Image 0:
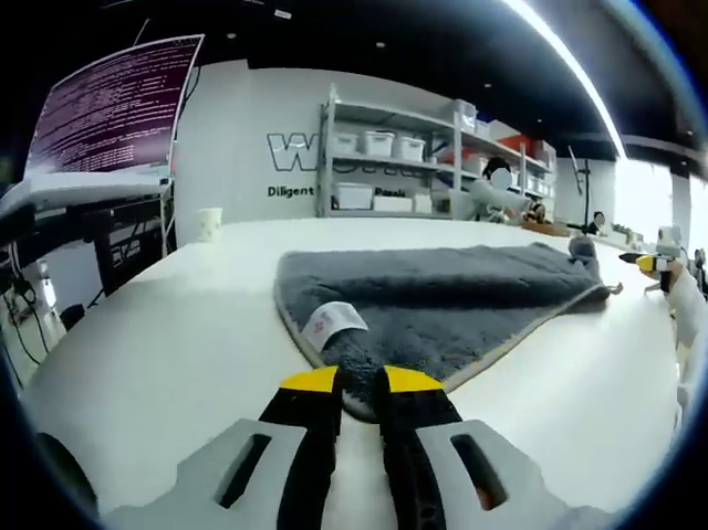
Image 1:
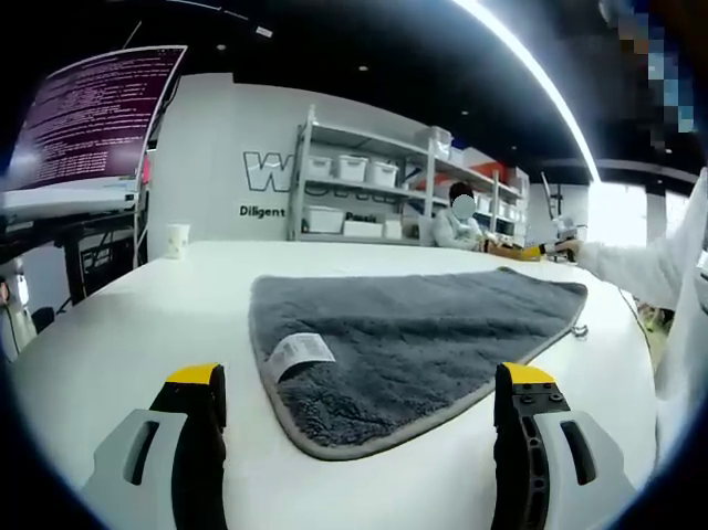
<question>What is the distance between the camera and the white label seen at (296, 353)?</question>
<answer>Roughly 142 mm from the viewpoint.</answer>
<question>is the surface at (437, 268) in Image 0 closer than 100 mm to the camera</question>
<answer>no</answer>
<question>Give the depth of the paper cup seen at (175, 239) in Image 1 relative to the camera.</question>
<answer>Its depth is about 446 mm.</answer>
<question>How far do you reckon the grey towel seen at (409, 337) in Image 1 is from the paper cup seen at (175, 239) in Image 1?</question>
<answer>Roughly 569 mm.</answer>
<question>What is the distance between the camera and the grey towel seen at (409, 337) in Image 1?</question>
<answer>It's 199 mm away.</answer>
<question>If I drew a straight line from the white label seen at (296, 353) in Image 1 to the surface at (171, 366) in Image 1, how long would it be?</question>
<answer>I get 100 mm.</answer>
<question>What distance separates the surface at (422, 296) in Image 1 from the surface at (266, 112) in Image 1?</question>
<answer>They're about 2905 mm apart.</answer>
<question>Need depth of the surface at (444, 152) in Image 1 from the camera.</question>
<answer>About 2729 mm.</answer>
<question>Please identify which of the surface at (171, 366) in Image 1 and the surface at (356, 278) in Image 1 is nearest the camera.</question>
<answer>Pretty sure it's the surface at (171, 366) in Image 1.</answer>
